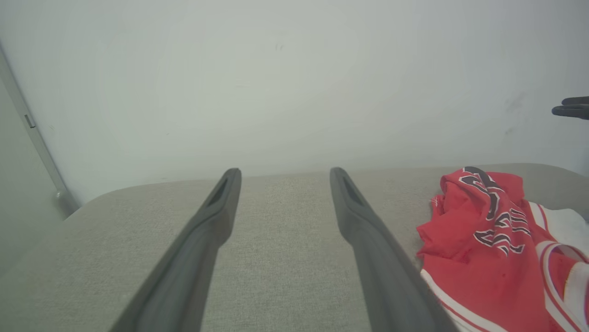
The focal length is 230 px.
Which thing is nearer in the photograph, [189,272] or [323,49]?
[189,272]

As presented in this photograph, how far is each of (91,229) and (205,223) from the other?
0.40 m

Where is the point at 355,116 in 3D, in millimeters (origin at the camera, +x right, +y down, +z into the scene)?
(175, -120, 638)

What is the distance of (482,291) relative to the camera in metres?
0.21

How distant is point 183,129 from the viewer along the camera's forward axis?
608 millimetres

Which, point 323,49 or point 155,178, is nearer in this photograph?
point 323,49

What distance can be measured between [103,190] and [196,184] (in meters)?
0.43

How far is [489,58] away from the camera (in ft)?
1.99

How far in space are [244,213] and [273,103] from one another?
1.110 ft

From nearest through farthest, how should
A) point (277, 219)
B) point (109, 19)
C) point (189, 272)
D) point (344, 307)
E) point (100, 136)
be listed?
point (189, 272) → point (344, 307) → point (277, 219) → point (109, 19) → point (100, 136)

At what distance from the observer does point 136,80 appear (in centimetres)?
54.5

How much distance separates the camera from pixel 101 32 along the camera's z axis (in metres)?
0.49

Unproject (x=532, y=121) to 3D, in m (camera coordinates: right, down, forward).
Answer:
(0.788, -0.123, 0.706)

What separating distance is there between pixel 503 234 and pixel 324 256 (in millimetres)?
211

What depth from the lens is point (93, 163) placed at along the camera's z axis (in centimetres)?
62.4

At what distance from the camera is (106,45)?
1.660ft

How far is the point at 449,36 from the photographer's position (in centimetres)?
57.3
